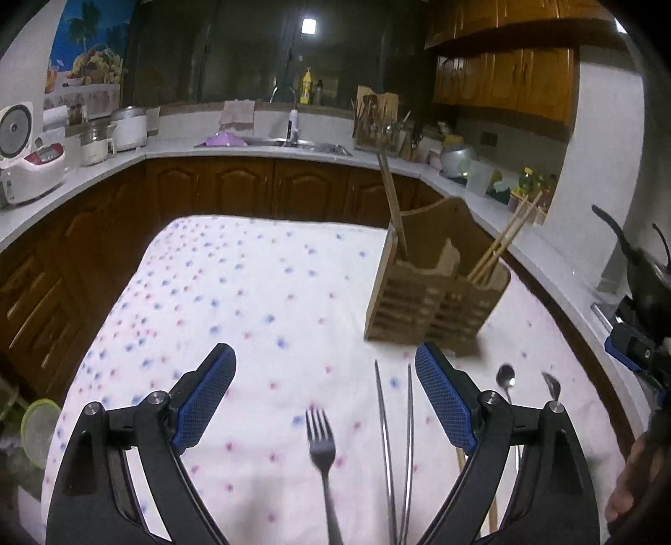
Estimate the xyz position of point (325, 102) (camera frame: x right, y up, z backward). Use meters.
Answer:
(0.015, 1.204, -1.513)

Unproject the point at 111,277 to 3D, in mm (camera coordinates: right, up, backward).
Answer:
(-968, -10, -896)

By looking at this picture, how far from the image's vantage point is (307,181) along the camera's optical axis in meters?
1.183

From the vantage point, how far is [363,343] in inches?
12.18

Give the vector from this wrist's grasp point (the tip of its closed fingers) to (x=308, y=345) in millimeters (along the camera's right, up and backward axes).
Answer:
(-16, -47, -164)

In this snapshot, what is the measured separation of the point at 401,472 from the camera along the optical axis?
17.9 cm

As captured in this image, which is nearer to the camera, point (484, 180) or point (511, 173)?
point (484, 180)

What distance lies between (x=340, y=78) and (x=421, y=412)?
6.342ft

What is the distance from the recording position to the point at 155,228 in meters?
1.242

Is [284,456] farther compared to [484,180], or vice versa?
[484,180]

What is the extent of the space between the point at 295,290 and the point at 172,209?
1187mm

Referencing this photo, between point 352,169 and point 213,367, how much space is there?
121.5 cm

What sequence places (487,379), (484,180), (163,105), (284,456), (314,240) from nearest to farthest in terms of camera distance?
(284,456) → (487,379) → (314,240) → (484,180) → (163,105)

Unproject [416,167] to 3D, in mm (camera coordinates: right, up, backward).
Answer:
(536, 620, -1326)

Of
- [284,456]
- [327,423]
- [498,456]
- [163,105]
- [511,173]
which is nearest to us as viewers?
[498,456]

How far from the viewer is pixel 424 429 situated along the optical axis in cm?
21.8

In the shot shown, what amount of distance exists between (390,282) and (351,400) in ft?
0.426

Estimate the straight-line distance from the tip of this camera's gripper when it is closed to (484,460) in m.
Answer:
0.097

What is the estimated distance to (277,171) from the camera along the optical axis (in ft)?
3.749

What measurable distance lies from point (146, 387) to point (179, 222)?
0.377 meters

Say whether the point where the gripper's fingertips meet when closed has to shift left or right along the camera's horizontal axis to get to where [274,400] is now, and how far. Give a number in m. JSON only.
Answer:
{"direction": "left", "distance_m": 0.047}

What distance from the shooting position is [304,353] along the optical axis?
285 millimetres

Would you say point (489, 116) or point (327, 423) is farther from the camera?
point (489, 116)

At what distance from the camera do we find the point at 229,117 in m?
1.382

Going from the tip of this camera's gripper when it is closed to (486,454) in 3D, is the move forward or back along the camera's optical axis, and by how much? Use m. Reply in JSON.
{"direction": "back", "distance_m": 0.084}

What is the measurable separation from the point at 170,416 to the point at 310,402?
194mm

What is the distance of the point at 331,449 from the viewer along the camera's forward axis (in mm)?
193
